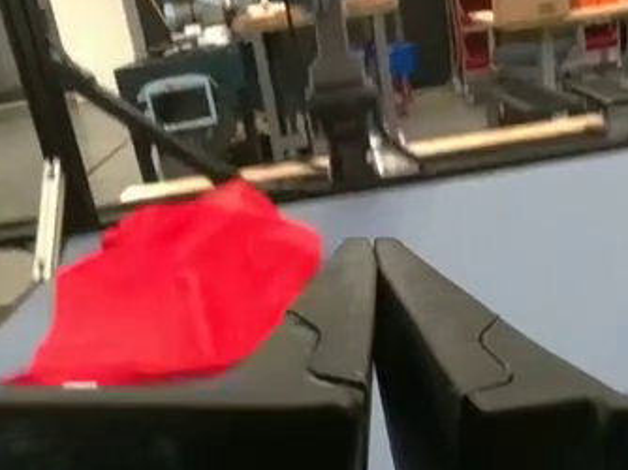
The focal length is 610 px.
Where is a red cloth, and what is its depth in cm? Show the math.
Pixel: (175, 299)
Endpoints: (51, 328), (319, 249)
Span in pixels = sqrt((319 - 51)^2 + (328 - 249)^2) = 279 px
Actual span: about 23.7 cm
Depth = focal length * actual span / span in pixels = 610 * 23.7 / 279 = 51.8 cm
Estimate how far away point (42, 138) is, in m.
0.75
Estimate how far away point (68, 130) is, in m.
0.75
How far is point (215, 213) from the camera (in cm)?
57.1
